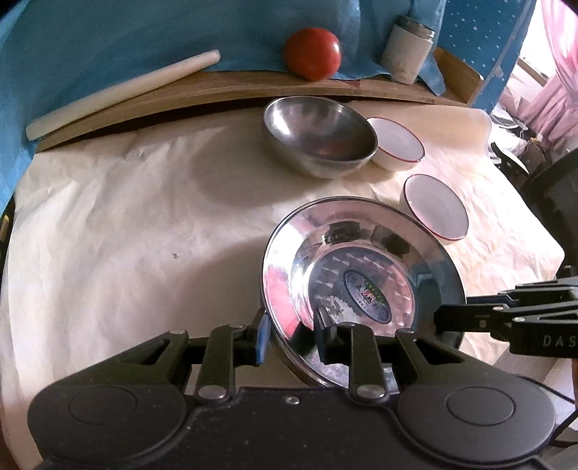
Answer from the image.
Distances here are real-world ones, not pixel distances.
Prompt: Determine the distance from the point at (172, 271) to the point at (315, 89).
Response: The vector from the point at (172, 271) to the point at (315, 89) has a length of 258 millimetres.

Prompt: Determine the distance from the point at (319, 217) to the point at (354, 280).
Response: The vector from the point at (319, 217) to the point at (354, 280) has a length of 53 millimetres.

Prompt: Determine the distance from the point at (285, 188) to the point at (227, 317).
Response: The vector from the point at (285, 188) to the point at (227, 317) has a length of 142 millimetres.

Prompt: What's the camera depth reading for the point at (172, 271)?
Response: Seen from the camera, the point at (172, 271) lies at a depth of 206 millimetres.

